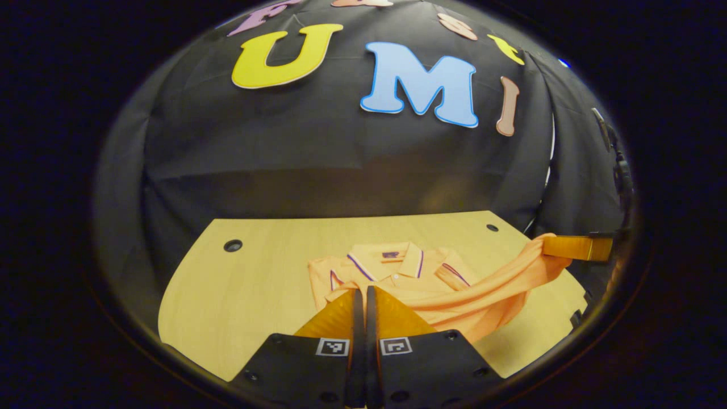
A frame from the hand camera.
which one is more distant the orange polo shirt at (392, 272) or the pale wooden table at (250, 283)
orange polo shirt

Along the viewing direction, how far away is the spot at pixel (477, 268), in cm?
36.2

